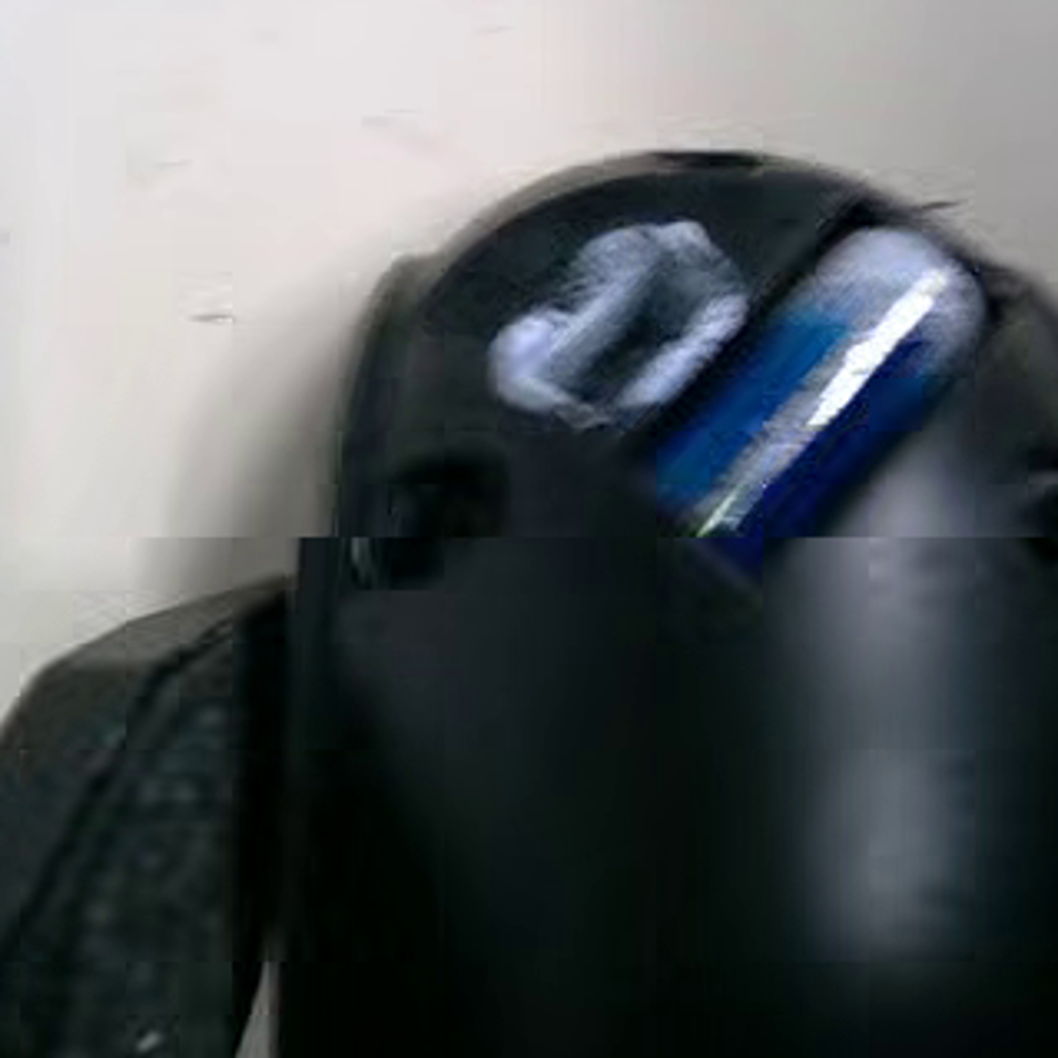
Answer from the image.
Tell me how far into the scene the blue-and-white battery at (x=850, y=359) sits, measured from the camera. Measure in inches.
3.6 in, roughly.
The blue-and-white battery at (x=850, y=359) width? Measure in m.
Maybe 0.012 m.
